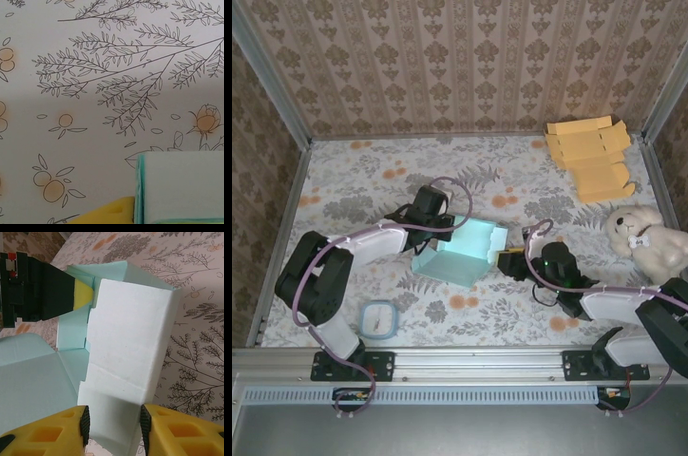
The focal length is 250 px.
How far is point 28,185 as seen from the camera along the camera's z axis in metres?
0.148

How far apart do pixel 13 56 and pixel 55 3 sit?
0.155 ft

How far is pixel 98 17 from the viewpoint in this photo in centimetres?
17.5

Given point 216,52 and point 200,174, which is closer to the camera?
point 200,174

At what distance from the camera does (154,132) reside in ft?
0.508

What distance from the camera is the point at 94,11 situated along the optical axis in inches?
6.93

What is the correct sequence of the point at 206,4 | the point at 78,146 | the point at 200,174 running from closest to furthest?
the point at 200,174
the point at 78,146
the point at 206,4

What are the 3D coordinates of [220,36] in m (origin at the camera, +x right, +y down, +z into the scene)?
(0.079, -0.055, 0.172)

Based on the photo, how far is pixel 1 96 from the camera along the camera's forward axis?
16.1 cm

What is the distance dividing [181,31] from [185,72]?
31 mm

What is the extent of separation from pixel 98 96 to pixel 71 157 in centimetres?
4.1

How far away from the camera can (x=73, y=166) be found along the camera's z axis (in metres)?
0.150

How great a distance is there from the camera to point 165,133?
0.155m

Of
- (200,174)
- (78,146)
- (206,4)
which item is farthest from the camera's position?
(206,4)

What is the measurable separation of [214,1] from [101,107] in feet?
0.385

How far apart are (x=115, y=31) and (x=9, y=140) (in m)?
0.099

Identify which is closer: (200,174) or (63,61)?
(200,174)

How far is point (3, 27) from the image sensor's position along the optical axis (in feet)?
0.567

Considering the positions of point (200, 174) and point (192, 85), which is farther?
point (192, 85)

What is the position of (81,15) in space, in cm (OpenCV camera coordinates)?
(-2.1, -6.7, 17.5)

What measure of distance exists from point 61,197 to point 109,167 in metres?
0.032

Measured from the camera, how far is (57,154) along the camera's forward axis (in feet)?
0.499

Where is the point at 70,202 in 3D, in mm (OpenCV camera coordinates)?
(-24, 53, 145)
